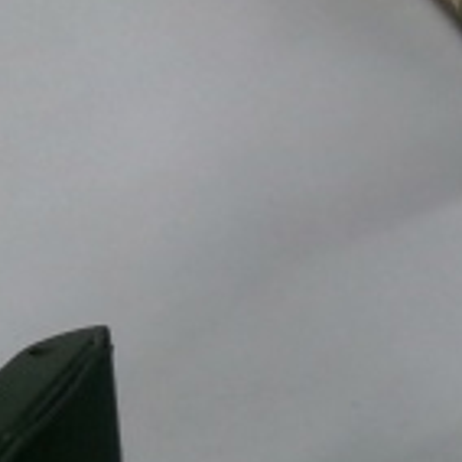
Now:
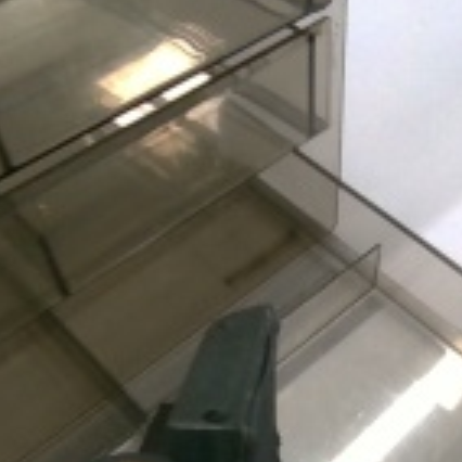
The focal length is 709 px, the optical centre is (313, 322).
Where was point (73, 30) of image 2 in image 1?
out of view
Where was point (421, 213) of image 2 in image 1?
out of view
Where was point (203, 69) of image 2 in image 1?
out of view
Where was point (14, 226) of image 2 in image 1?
out of view
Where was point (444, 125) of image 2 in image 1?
out of view
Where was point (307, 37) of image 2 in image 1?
out of view
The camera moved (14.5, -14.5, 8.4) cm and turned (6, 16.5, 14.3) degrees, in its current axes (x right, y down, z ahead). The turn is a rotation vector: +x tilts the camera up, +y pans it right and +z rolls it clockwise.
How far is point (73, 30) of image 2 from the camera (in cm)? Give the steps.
In image 1: out of view, so can't triangulate
Estimated depth ≈ 11.2 cm
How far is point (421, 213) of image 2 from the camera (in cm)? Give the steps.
In image 1: out of view, so can't triangulate
Estimated depth ≈ 21.5 cm
